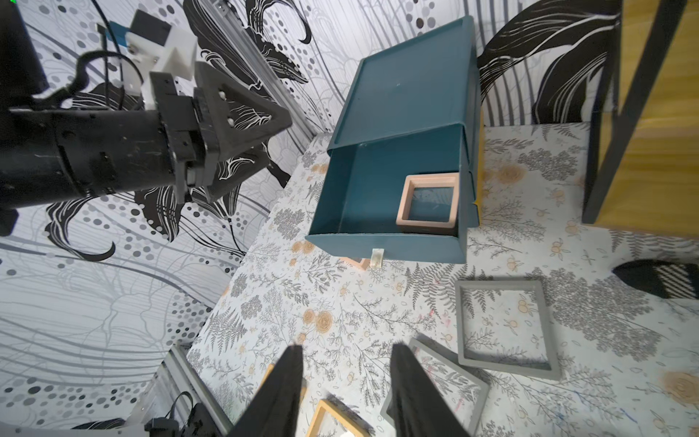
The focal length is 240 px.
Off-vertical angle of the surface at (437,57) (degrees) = 88
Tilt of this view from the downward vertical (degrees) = 43
